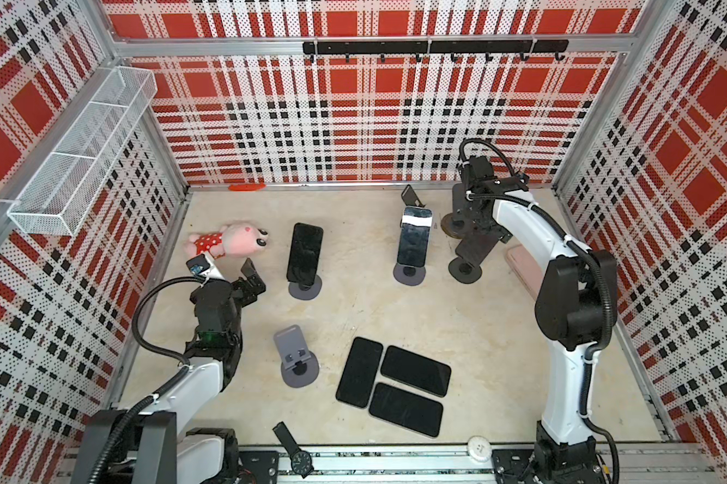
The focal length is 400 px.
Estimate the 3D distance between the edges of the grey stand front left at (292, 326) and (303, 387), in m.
0.148
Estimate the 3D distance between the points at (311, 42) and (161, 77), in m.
0.396
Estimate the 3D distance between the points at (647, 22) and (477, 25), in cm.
35.8
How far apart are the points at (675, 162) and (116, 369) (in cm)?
129.7
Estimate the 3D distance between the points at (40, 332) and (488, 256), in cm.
92.7
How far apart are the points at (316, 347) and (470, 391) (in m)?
0.347
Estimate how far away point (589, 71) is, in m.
0.982
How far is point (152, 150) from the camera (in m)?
1.108
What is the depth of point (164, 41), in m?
0.912
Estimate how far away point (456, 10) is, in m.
0.873
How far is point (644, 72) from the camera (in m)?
0.917
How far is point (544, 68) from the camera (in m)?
0.982
